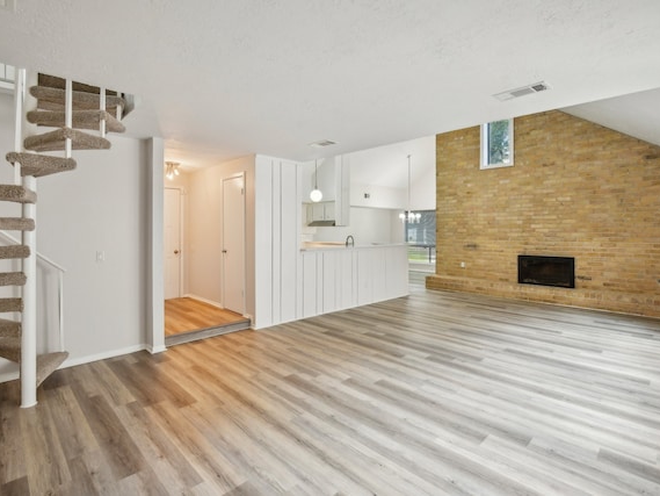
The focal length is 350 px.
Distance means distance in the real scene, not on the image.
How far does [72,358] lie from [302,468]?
3.03 meters

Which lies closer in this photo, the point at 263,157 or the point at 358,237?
the point at 263,157

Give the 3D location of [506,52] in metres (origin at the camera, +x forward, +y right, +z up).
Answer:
(2.19, 1.08, 1.20)

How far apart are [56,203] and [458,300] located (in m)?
6.76

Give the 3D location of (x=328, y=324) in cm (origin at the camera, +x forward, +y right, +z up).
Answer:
(532, -2, -116)

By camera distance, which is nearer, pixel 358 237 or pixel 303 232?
pixel 303 232

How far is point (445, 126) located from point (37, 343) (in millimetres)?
4704

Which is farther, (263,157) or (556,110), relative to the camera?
(556,110)

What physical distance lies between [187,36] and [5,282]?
233 cm

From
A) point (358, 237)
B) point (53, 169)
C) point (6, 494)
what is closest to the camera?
point (6, 494)

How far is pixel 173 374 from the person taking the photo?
348 centimetres

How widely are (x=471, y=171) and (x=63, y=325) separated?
817 centimetres

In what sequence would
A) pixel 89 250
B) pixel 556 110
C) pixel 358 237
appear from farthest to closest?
pixel 358 237
pixel 556 110
pixel 89 250

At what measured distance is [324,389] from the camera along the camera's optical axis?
3.16 metres

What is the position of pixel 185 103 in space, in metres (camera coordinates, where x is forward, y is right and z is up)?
(3.03, -1.27, 1.25)

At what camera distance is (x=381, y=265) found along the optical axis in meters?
7.08

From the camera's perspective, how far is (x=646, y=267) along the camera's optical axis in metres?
6.15

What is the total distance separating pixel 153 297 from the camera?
4.10m

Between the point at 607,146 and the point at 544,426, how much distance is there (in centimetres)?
605

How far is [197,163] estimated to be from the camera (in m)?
5.73

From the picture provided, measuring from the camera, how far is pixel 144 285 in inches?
167

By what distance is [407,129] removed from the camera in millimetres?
3838

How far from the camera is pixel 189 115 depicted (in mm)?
3338
